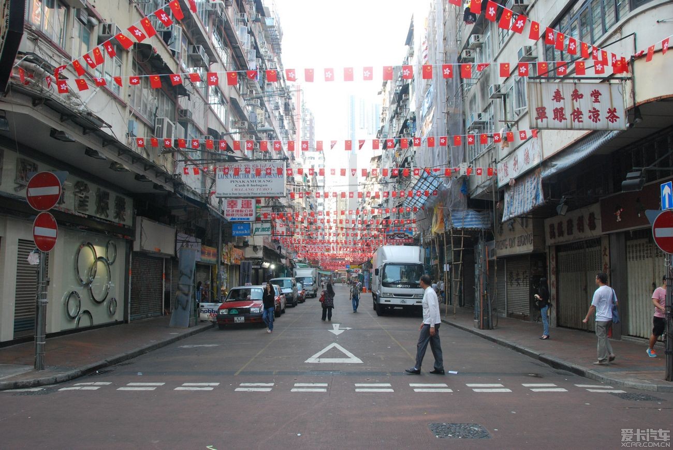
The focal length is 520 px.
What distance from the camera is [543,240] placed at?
64.4 feet

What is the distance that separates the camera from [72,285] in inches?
631

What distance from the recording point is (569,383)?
9086 mm

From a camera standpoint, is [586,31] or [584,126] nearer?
[584,126]

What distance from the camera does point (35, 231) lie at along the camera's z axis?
31.3 feet

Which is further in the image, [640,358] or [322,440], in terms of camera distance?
[640,358]

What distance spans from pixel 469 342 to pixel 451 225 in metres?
9.36

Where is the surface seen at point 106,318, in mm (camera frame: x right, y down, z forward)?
(-8036, 3263, 18188)

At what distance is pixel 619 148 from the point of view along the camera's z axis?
1347 centimetres

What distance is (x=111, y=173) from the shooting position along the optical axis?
16516mm

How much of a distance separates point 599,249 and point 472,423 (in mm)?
11820

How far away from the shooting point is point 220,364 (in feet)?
36.1

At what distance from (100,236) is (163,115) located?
6.76 m

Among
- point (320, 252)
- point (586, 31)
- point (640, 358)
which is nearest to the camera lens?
point (640, 358)

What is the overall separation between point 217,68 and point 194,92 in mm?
5336

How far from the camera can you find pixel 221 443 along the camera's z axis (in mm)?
5531

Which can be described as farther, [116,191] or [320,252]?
[320,252]

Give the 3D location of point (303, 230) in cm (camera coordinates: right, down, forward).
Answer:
(-387, 63, 6034)

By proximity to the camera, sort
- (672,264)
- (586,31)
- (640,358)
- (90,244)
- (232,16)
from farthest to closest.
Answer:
1. (232,16)
2. (90,244)
3. (586,31)
4. (640,358)
5. (672,264)

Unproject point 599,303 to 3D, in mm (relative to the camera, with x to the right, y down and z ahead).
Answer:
(5280, 1583, 10445)

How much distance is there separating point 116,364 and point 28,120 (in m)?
5.60

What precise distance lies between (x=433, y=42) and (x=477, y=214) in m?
11.4

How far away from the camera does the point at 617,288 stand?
14562 mm
